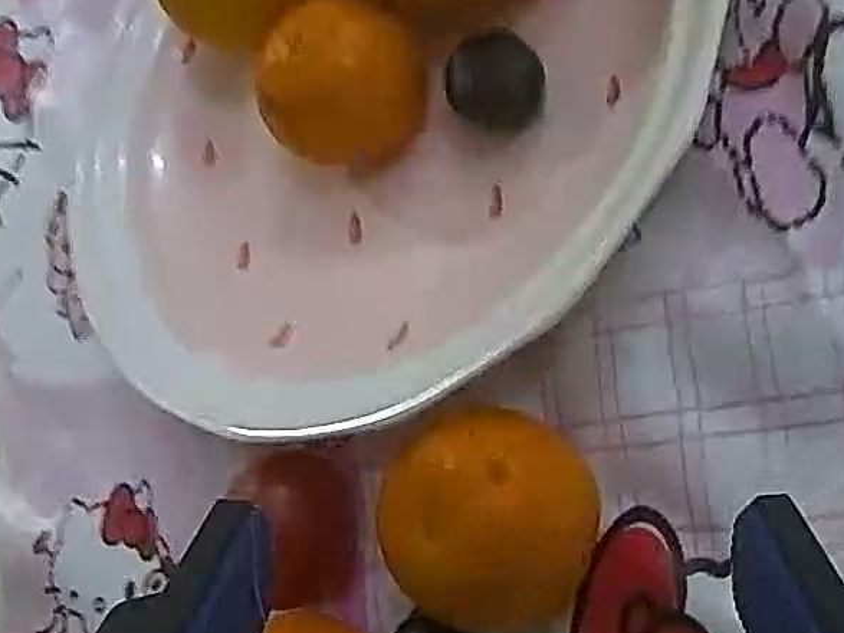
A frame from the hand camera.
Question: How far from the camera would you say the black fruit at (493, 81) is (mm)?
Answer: Somewhere near 197 millimetres.

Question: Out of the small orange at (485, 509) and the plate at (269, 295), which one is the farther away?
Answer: The plate.

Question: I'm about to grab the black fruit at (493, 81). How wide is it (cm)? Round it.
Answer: Close to 2 centimetres.

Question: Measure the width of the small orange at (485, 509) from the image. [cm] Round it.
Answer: 4 centimetres

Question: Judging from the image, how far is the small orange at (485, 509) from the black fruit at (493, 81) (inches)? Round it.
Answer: They're about 4 inches apart.

